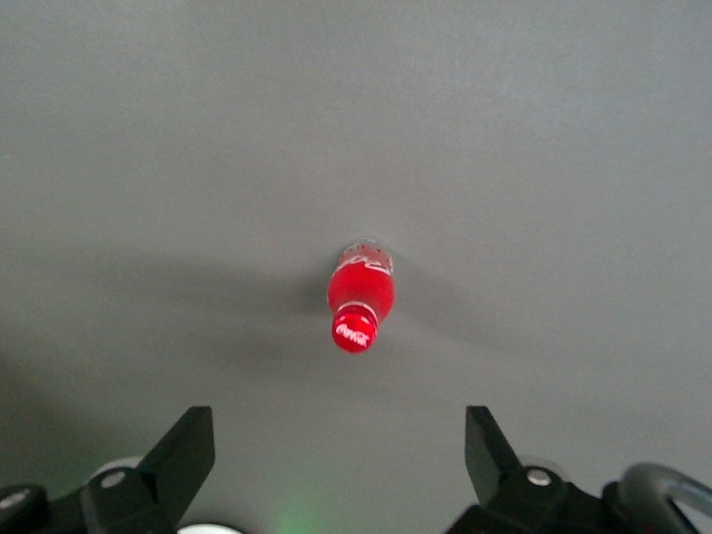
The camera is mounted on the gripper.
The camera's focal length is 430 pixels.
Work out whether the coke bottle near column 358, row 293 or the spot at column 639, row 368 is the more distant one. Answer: the spot at column 639, row 368
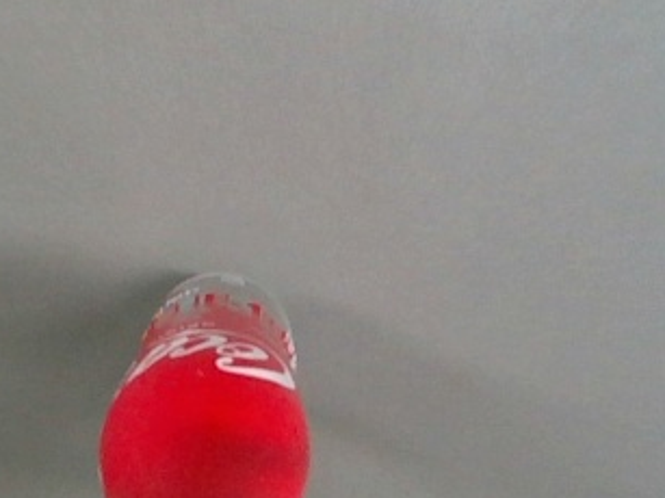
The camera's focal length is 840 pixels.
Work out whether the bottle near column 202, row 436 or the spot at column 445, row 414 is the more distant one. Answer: the spot at column 445, row 414
